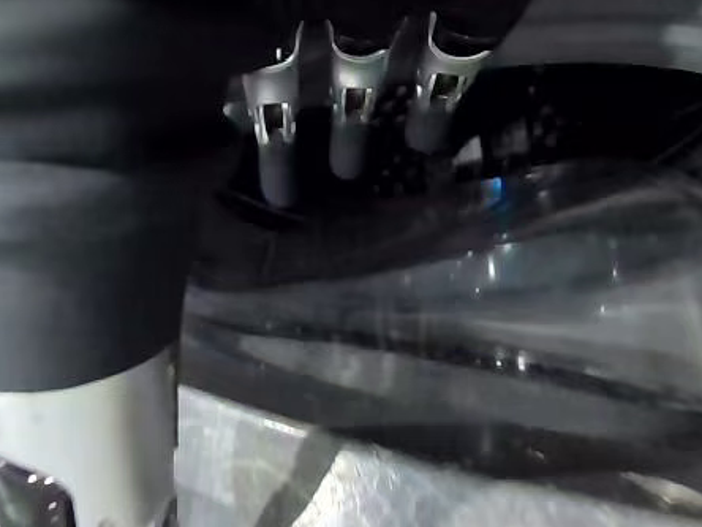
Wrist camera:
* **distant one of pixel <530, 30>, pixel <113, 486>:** pixel <530, 30>
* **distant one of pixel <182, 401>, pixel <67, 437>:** pixel <182, 401>
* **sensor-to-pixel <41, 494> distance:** 0.059 m
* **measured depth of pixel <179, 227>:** 0.060 m
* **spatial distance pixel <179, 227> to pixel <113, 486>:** 0.037 m
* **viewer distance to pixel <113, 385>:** 0.060 m
